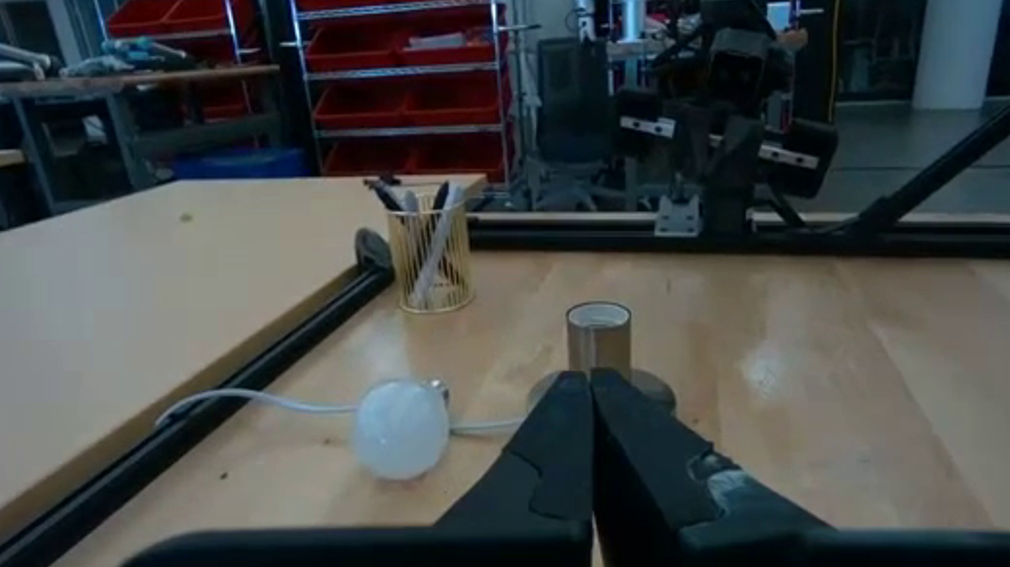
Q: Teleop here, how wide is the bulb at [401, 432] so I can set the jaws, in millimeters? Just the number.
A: 56
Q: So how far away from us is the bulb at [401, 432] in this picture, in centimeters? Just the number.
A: 36.2
